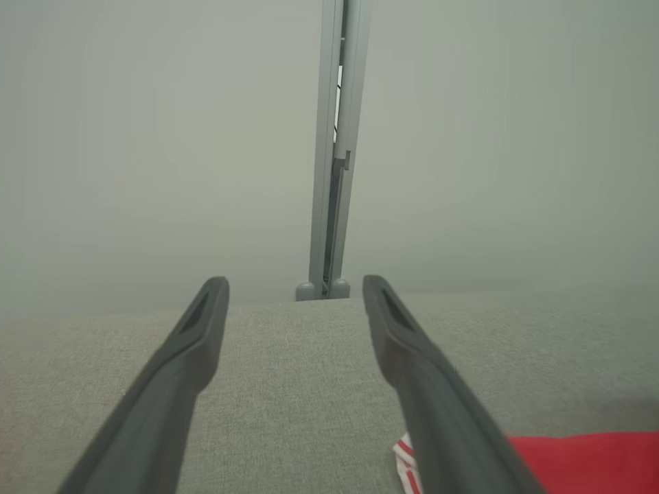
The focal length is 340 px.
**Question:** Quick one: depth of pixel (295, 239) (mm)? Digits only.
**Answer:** 664

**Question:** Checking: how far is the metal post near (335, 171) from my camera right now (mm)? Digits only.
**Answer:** 642

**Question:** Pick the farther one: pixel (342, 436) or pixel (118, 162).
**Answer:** pixel (118, 162)

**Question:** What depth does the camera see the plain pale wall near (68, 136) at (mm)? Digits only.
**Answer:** 505

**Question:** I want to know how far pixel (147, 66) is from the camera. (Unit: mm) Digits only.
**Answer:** 497

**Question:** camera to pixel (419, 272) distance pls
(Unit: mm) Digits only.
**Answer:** 763

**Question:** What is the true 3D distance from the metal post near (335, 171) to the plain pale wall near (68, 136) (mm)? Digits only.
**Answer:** 449

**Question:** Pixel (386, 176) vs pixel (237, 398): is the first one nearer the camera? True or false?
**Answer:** false

